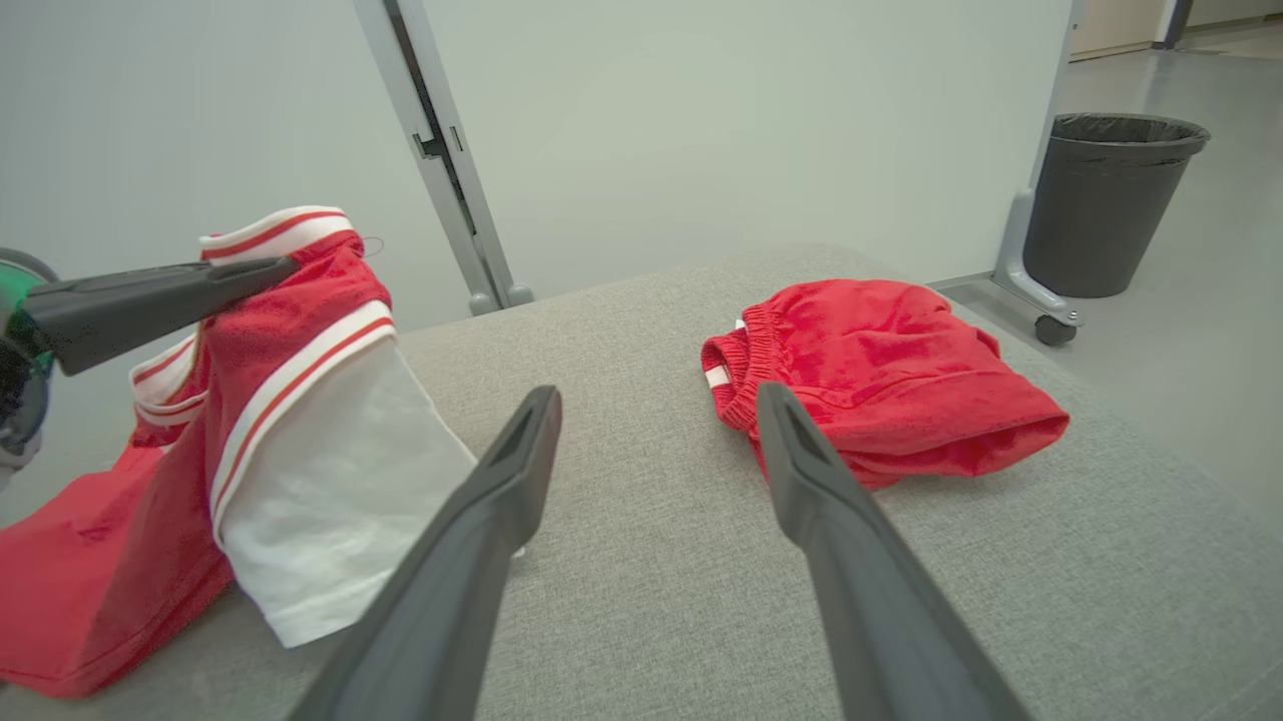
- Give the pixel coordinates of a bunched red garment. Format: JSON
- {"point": [882, 382]}
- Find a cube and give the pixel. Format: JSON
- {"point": null}
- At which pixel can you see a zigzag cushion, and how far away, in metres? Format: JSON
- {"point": null, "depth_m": null}
